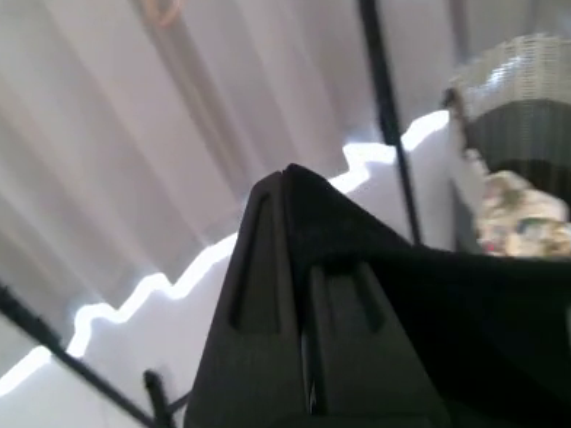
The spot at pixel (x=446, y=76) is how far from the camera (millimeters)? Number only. 1493
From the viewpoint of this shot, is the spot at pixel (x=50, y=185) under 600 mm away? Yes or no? no
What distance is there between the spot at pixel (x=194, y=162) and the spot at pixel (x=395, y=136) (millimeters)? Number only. 566
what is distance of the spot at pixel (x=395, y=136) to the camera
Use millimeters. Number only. 884
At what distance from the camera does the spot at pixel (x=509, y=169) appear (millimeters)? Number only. 1177
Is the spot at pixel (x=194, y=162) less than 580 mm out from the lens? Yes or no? no
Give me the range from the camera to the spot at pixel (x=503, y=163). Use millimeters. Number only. 1172
